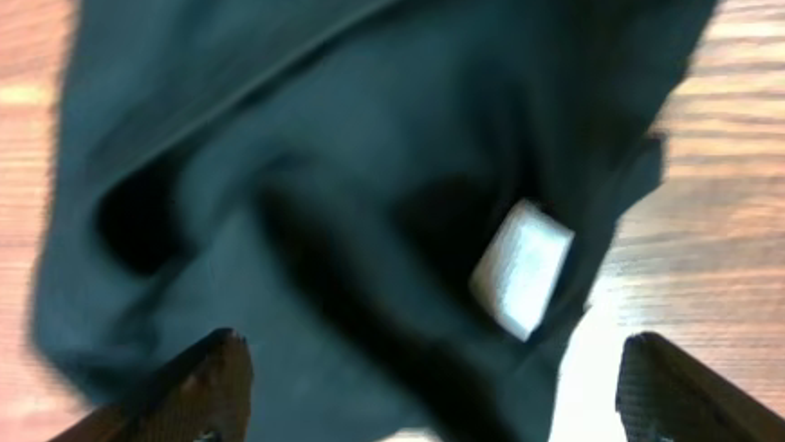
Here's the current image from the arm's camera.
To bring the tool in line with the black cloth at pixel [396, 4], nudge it left.
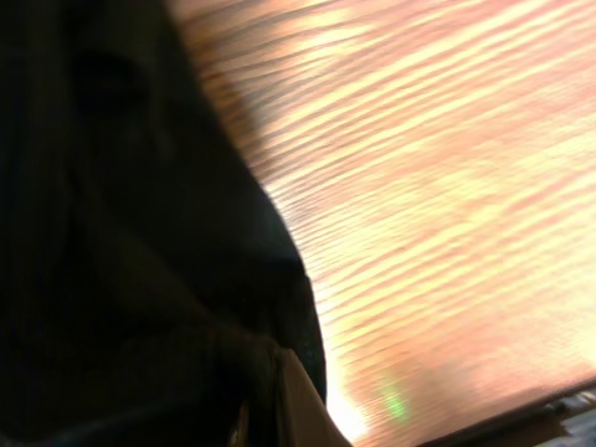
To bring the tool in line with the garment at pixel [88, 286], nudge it left.
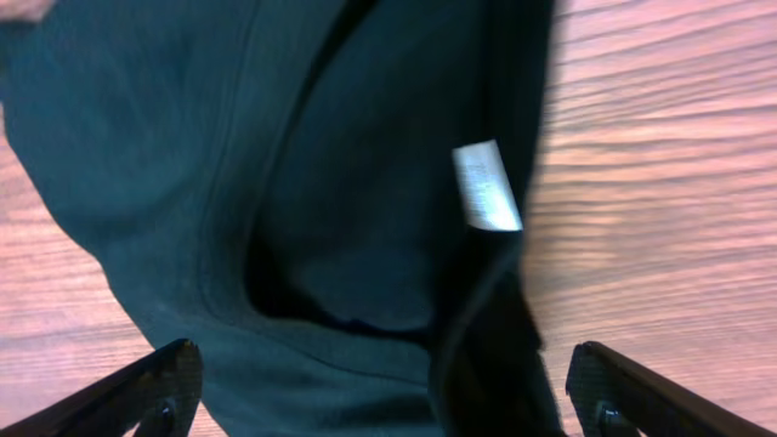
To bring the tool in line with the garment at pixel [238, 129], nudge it left.
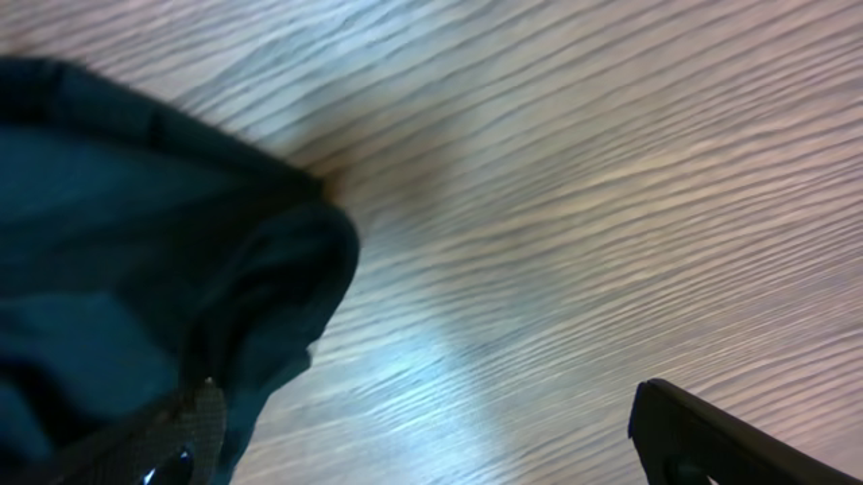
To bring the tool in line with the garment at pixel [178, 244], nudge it left.
